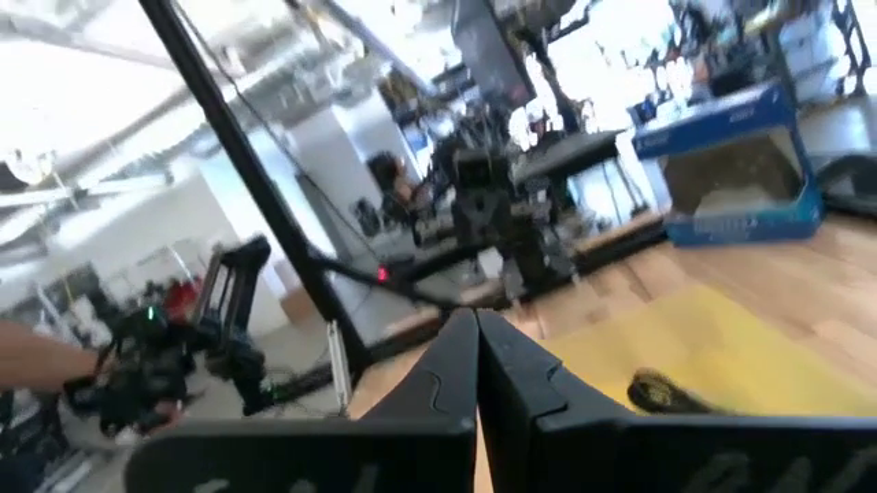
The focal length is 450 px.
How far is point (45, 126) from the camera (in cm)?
358.0
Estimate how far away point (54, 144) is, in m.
3.800
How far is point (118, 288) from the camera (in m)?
4.307
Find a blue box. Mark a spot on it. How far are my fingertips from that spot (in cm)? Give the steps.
Where the fingertips would meet: pixel (476, 325), depth ≈ 10.9 cm
Blue box: pixel (726, 149), depth ≈ 55.9 cm
Ahead = object depth - fingertip depth = 55.9 - 10.9 = 45.0 cm
Right of the fingertips ≈ 36.1 cm
Down from the fingertips ≈ -14.5 cm
Straight-line distance = √(ahead² + right² + down²) = √(45.0² + 36.1² + (-14.5)²) = 59.5 cm
